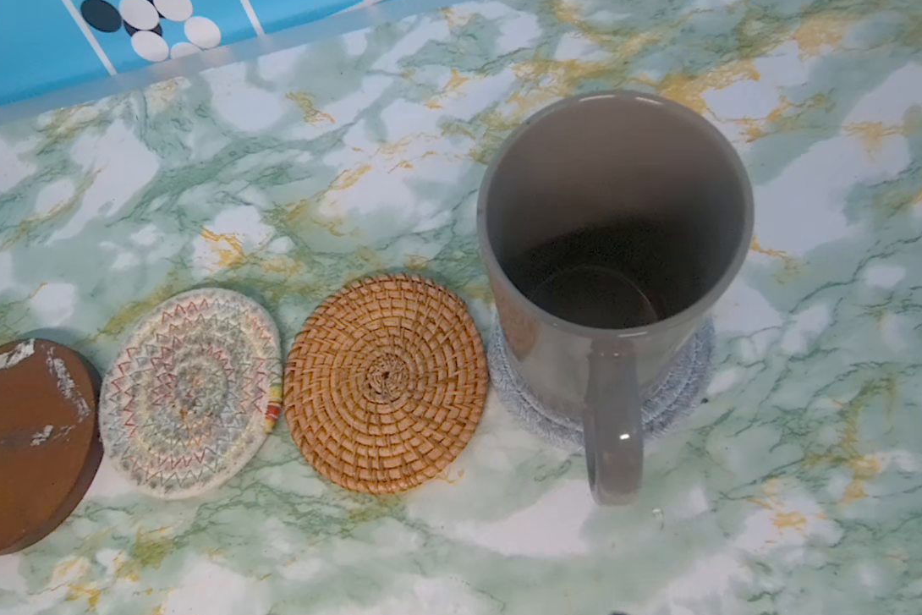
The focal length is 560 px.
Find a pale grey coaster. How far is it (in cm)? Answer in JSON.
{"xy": [679, 391], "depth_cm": 26.0}
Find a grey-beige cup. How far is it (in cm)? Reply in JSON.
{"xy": [617, 207], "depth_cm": 22.7}
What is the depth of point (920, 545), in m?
0.229
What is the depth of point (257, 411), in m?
0.290
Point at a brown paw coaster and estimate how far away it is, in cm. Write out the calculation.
Pixel: (8, 454)
Edges: (8, 343), (8, 551)
Size in the image = 551 − 343 = 208 px
True size ≈ 10.8 cm
Depth = focal length × true size / size in the image = 560 × 10.8 / 208 = 29.1 cm
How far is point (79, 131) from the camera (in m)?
0.391
